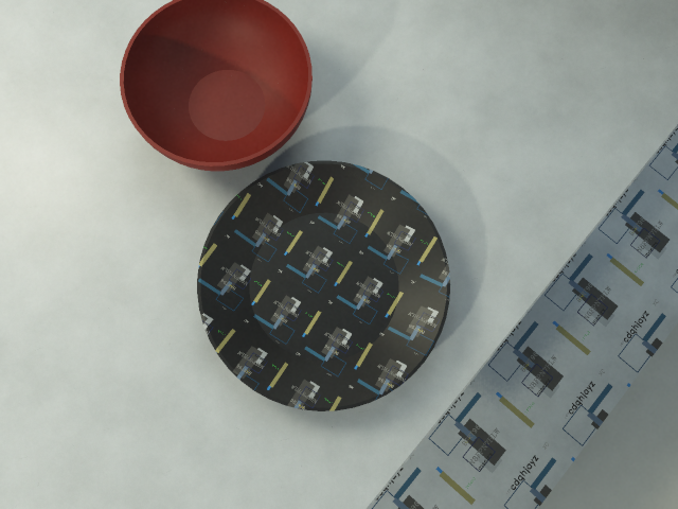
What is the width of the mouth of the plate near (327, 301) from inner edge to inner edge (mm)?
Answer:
approximately 222 millimeters
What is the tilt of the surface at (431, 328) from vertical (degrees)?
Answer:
approximately 58 degrees
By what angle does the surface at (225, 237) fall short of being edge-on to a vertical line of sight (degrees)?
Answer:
approximately 58 degrees
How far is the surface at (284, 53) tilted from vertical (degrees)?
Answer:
approximately 38 degrees
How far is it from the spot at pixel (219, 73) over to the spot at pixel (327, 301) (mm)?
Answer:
approximately 255 millimeters
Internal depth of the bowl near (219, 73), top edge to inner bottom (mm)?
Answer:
approximately 60 millimeters
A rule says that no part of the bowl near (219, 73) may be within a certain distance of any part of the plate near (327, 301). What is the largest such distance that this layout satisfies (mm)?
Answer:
approximately 14 millimeters
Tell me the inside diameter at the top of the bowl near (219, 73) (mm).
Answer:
approximately 165 millimeters
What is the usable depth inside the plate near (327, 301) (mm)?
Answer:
approximately 25 millimeters
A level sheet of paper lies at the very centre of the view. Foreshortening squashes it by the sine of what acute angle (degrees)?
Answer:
approximately 78 degrees
